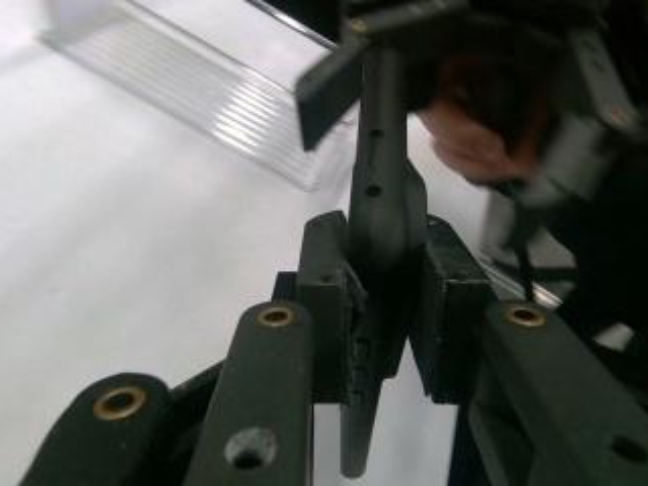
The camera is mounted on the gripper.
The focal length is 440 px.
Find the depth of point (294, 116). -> Close to 406 mm.
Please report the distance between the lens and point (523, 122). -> I'd estimate 188 mm.
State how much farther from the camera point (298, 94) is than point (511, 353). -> About 79 mm.
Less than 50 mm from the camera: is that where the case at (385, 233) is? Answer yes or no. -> No
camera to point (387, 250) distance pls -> About 86 mm from the camera.
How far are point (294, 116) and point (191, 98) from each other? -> roughly 92 mm
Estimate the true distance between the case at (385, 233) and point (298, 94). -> Straight line: 76 mm.
